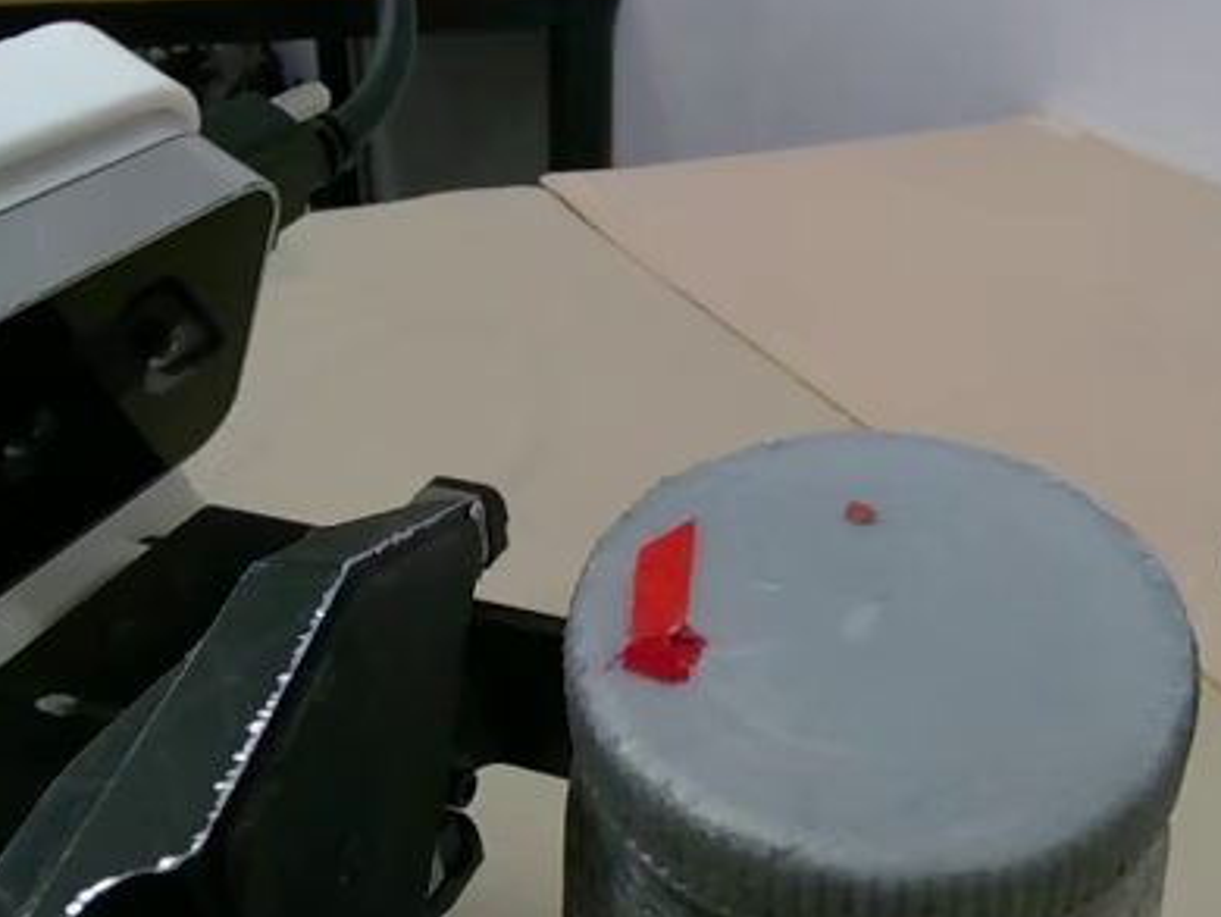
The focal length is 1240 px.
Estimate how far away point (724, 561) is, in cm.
8.8
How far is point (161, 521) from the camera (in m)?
0.158
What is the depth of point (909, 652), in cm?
8.3
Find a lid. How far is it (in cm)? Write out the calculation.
Pixel: (887, 674)
Opposite edges: (568, 694), (1194, 694)
Apparent span = 1194 - 568 = 626 px
True span: about 4.3 cm
Depth = focal length * true span / apparent span = 1240 * 4.3 / 626 = 8.5 cm
